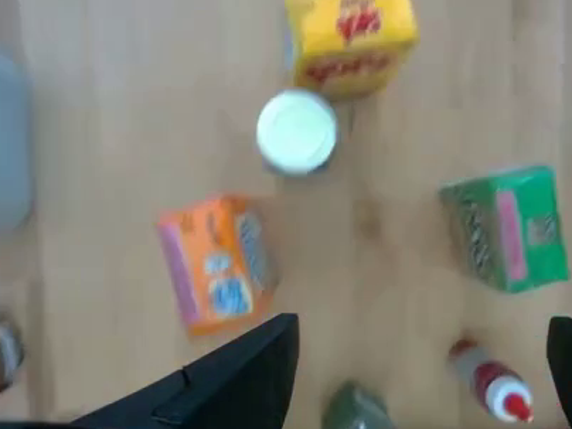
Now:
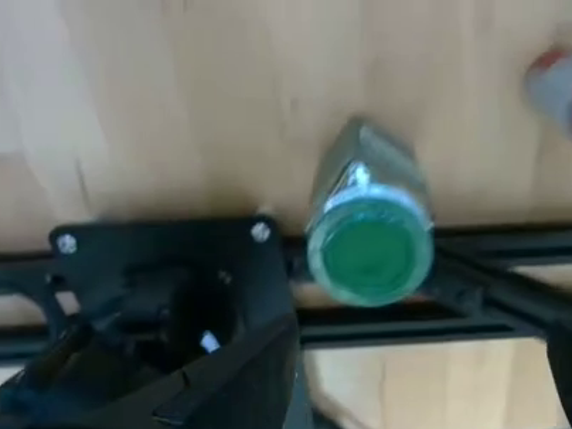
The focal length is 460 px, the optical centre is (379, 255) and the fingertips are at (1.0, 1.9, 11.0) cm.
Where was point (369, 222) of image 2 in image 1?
out of view
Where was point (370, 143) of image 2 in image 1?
[362, 405]
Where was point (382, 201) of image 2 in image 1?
out of view
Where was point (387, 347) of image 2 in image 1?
out of view
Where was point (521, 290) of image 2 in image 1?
out of view
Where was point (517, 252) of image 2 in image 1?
out of view
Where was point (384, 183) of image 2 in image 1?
out of view
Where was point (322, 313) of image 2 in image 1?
out of view
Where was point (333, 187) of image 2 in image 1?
out of view
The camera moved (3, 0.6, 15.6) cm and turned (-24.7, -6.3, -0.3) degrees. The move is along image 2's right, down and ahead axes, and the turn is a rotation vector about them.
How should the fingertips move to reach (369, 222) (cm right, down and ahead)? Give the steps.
Match in image 1: out of view, so can't triangulate
Depth ~ 16.0 cm
Right of the camera = (x - centre x) * depth / focal length = (369 - 379) * 16.0 / 460 = -0.3 cm
Down from the camera = (y - centre y) * depth / focal length = (222 - 255) * 16.0 / 460 = -1.1 cm
From the fingertips = (right, down, depth) - fingertips = (-0.3, -1.1, 16.0) - (1.0, 1.9, 11.0) = (-1.3, -3.0, 5.0) cm
Would closing now pinch that exact spot? no
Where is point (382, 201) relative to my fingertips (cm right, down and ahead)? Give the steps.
Match in image 1: out of view, so can't triangulate
Depth ~ 16.1 cm
Right of the camera = (x - centre x) * depth / focal length = (382 - 379) * 16.1 / 460 = 0.1 cm
Down from the camera = (y - centre y) * depth / focal length = (201 - 255) * 16.1 / 460 = -1.9 cm
From the fingertips = (right, down, depth) - fingertips = (0.1, -1.9, 16.1) - (1.0, 1.9, 11.0) = (-0.9, -3.8, 5.1) cm
Would closing now pinch that exact spot? no
